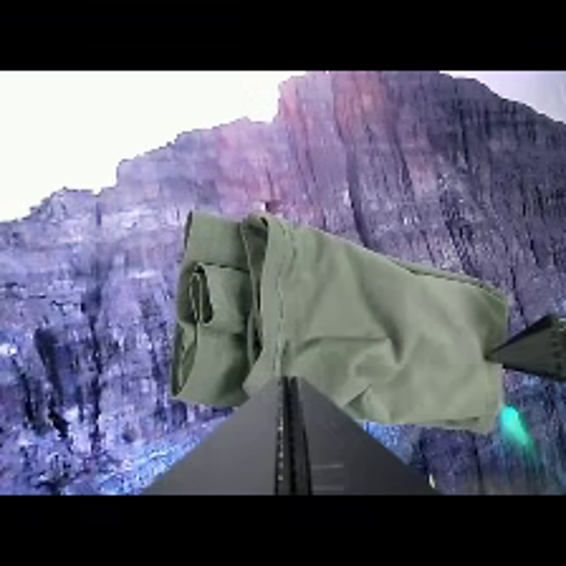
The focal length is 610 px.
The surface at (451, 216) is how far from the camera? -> 63.9 cm or so.
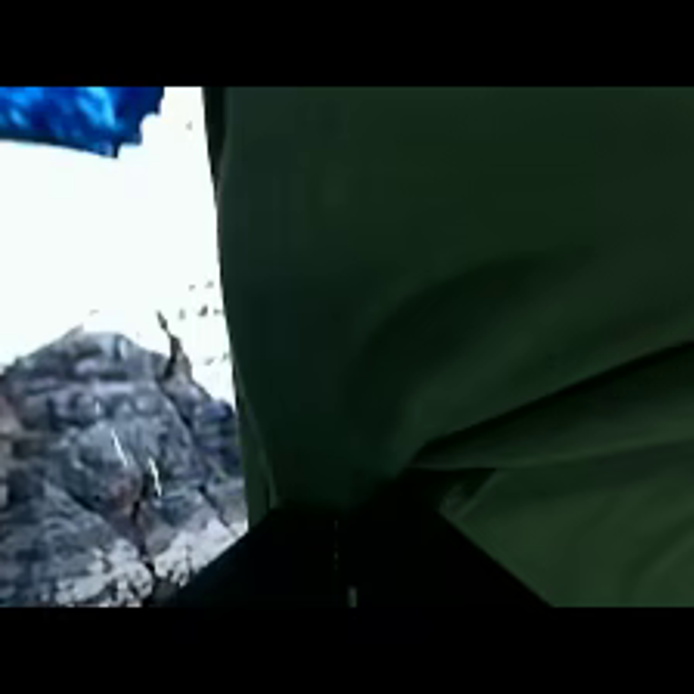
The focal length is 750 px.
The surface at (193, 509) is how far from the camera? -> 20.8 cm or so.
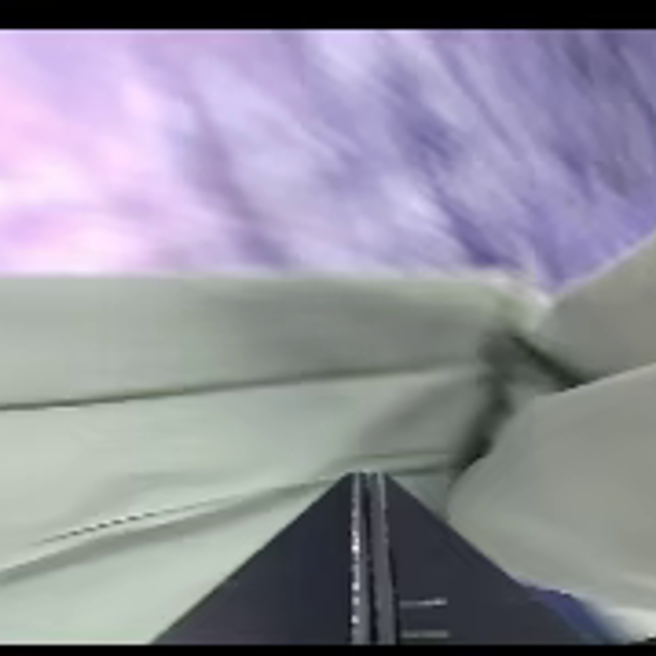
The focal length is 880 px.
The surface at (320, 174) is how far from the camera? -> 39.8 cm or so.
